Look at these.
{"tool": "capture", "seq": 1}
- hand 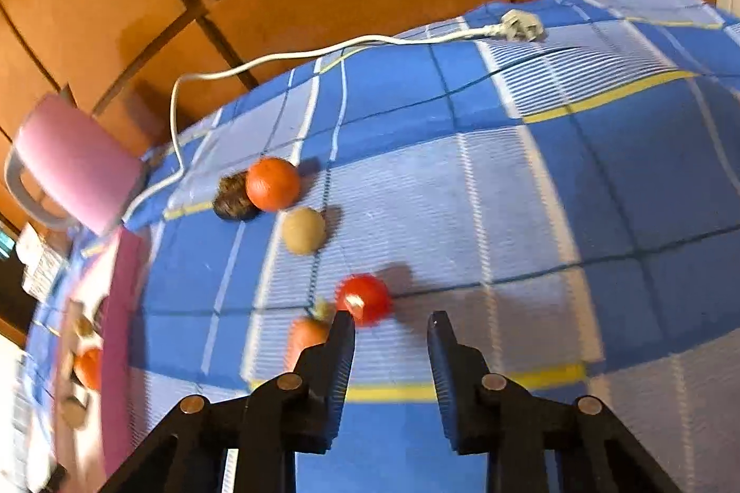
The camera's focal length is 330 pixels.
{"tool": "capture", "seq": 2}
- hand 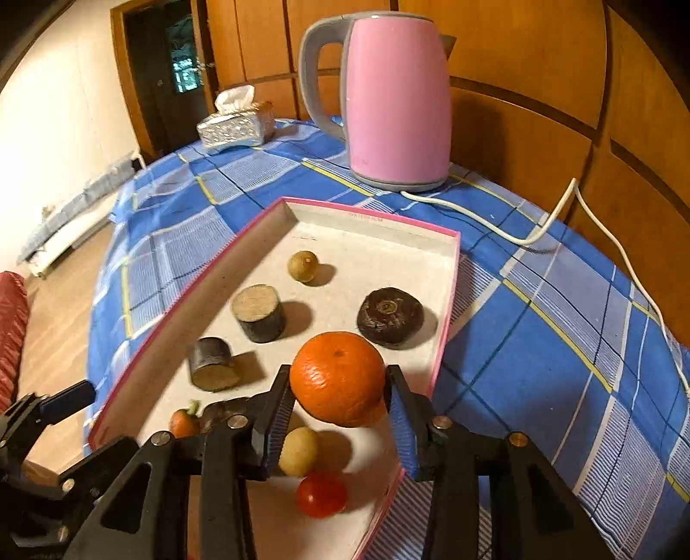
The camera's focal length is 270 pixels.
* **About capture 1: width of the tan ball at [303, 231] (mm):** 29
